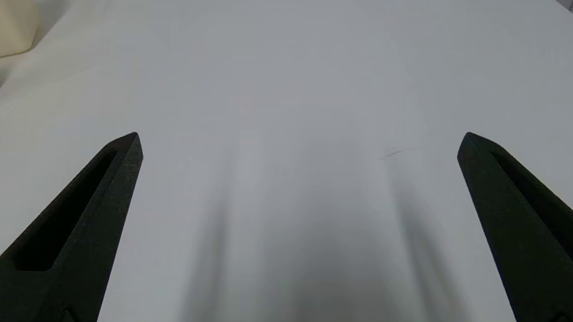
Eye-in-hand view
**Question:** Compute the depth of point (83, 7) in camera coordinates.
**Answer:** approximately 46.8 centimetres

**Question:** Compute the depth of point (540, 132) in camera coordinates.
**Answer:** approximately 29.7 centimetres

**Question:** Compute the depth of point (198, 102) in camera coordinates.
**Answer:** approximately 32.9 centimetres

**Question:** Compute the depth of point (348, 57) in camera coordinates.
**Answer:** approximately 37.3 centimetres

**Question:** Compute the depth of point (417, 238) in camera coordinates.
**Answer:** approximately 23.5 centimetres

